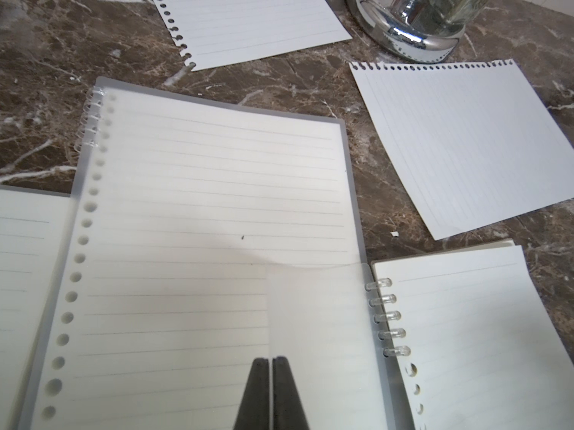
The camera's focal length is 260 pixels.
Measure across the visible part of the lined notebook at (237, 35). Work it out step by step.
Actual size ≈ 17.8 cm
Edges: (171, 35), (349, 35)
Size in the image = 349 - 171 = 178 px
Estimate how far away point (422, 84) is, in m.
0.270
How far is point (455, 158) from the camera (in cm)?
24.3
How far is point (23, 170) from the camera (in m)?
0.155
